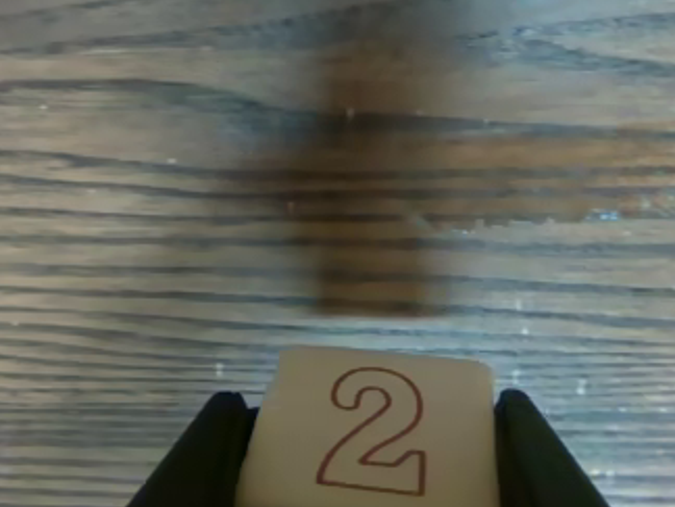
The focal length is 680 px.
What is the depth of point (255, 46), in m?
0.121
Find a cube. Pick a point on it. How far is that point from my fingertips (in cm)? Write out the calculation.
Where the fingertips would meet: at (341, 433), depth: about 9.5 cm
Cube: at (367, 493), depth: about 7.1 cm
Forward = object depth - fingertip depth = 7.1 - 9.5 = -2.4 cm
Right of the fingertips: about 0.3 cm
Down from the fingertips: about -0.2 cm
Straight-line distance = sqrt(forward^2 + right^2 + down^2) = sqrt((-2.4)^2 + 0.3^2 + (-0.2)^2) = 2.4 cm
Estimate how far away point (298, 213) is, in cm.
12.8
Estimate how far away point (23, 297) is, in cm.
13.6
